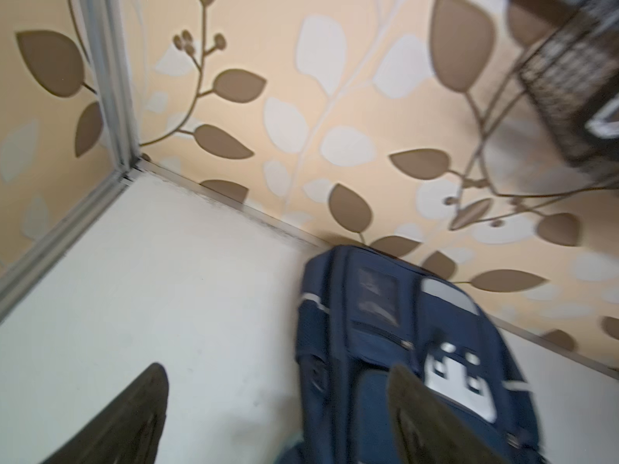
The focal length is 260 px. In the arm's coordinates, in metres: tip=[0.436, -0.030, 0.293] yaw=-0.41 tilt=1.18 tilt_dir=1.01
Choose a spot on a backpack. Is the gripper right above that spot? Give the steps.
Backpack: at (383, 314)
Going straight down, the gripper lands at: (195, 431)
Error right in the image: about 0.239 m
Error up in the image: about 0.131 m
Image right, in the arm's axes = (cos(yaw), sin(yaw)) = (cos(-0.41), sin(-0.41)) = (0.917, -0.399)
Image up, in the arm's axes = (-sin(yaw), cos(yaw)) = (0.399, 0.917)
Move = error right * image right + error up * image up = 0.239 * (0.917, -0.399) + 0.131 * (0.399, 0.917) = (0.271, 0.025) m
Target = tip + move = (0.436, -0.030) + (0.271, 0.025) = (0.707, -0.005) m
Length of the move = sqrt(0.271^2 + 0.025^2) = 0.272 m
Lined up (within 0.02 m)? 0.272 >= 0.02, so no
